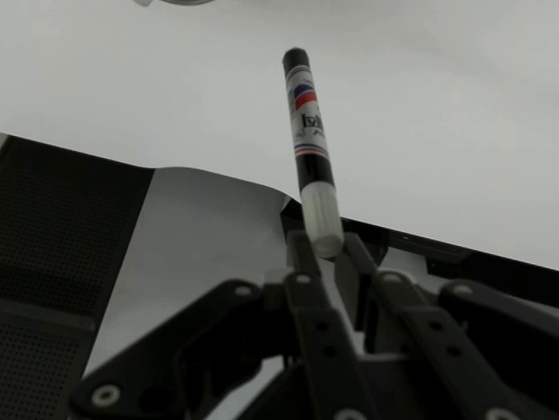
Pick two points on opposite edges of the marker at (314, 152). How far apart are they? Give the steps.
Actual span: about 1.4 cm
Opposite edges: (295, 156), (327, 151)
Span in pixels = sqrt((327 - 295)^2 + (156 - 151)^2) = 32 px
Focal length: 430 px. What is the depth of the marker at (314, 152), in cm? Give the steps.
Distance = focal length * actual span / span in pixels = 430 * 1.4 / 32 = 18.8 cm
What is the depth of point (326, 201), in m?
0.169
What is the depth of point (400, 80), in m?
0.430
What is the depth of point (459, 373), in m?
0.082
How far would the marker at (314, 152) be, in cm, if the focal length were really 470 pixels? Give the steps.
Distance = focal length * actual span / span in pixels = 470 * 1.4 / 32 = 20.6 cm
